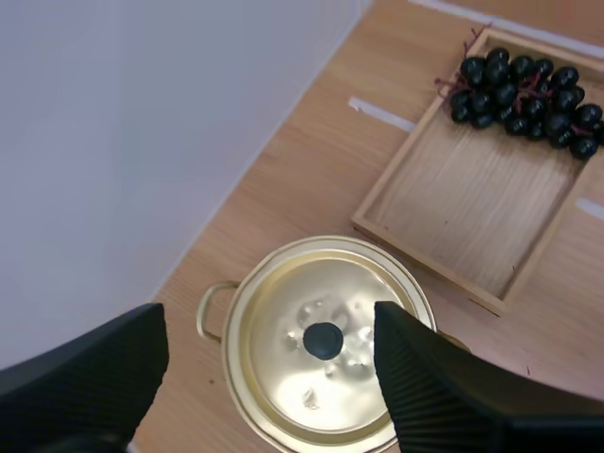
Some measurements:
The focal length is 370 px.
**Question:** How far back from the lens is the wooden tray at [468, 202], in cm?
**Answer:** Roughly 37.3 cm from the viewpoint.

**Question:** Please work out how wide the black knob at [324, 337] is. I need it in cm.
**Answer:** Looks like 3.1 cm.

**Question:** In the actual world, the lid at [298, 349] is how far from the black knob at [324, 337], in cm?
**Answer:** Best guess: 3.9 cm.

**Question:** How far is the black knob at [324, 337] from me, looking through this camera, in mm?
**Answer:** Maybe 278 mm.

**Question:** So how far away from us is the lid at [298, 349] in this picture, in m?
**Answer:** It's roughly 0.306 m from the lens.

